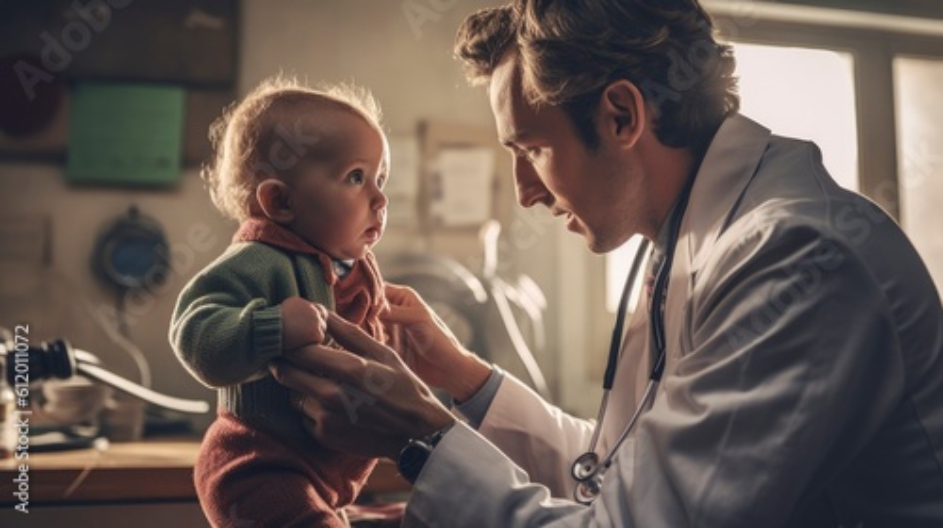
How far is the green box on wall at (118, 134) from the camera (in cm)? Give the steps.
Opposite edges: (68, 135), (183, 134)
Physical size ≈ 26.3 cm
Size in the image = sqrt((183 - 68)^2 + (135 - 134)^2) = 115 px
Focal length ≈ 890 px
Distance = focal length * physical size / size in the image = 890 * 26.3 / 115 = 203.5 cm
